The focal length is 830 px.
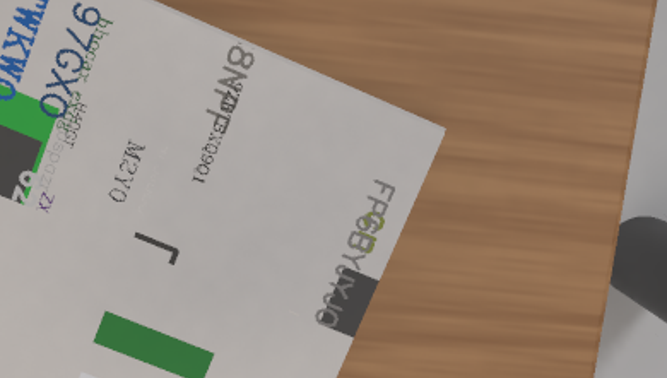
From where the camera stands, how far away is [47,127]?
0.634 ft

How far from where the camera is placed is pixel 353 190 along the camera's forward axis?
0.196 meters

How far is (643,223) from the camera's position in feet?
2.816

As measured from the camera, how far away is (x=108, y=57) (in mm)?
191

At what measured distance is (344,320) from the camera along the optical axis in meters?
0.199

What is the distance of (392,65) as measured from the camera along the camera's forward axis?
20.8 centimetres

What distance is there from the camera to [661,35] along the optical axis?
871 millimetres

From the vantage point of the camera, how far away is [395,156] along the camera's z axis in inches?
7.67

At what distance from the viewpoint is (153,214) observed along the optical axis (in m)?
0.196
